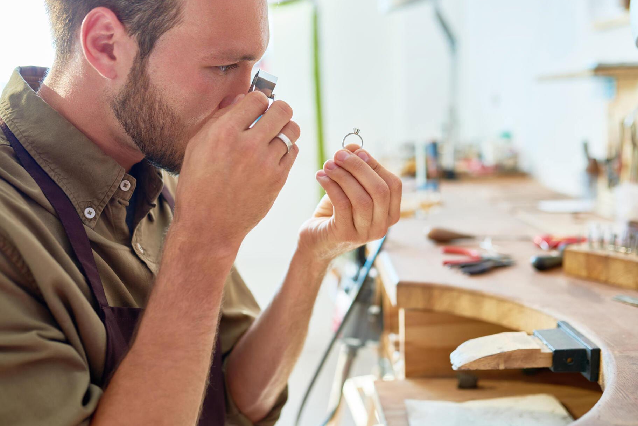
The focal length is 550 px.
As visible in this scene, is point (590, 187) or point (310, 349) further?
point (310, 349)

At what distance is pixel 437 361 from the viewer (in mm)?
1039

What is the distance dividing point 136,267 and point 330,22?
426cm

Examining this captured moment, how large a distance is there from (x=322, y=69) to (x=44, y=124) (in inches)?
160

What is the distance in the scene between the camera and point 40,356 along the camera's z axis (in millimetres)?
594

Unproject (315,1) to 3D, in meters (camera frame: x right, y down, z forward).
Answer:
(-0.03, -1.60, 4.19)

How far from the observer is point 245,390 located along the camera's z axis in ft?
3.42

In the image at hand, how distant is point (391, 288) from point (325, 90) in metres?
3.91

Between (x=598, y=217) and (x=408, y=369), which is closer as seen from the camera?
(x=408, y=369)

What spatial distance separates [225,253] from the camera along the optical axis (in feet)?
2.42

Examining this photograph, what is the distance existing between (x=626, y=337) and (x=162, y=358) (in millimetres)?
621

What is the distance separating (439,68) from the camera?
437 centimetres

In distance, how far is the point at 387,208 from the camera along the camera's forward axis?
2.98 feet

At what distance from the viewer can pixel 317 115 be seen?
3.64 m

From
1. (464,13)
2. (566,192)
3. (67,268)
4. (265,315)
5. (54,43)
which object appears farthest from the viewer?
(464,13)

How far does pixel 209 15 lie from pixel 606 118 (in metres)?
1.87

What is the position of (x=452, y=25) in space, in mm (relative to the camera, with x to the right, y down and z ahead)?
(1098, -1539, 4517)

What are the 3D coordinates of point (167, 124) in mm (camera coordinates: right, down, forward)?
(-237, -139, 861)

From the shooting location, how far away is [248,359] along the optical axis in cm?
104

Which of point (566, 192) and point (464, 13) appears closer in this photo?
point (566, 192)

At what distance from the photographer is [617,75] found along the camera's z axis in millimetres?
1937

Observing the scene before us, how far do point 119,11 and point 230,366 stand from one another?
659 millimetres

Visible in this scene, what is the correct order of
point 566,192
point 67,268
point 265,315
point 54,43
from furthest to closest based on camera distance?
point 566,192, point 265,315, point 54,43, point 67,268
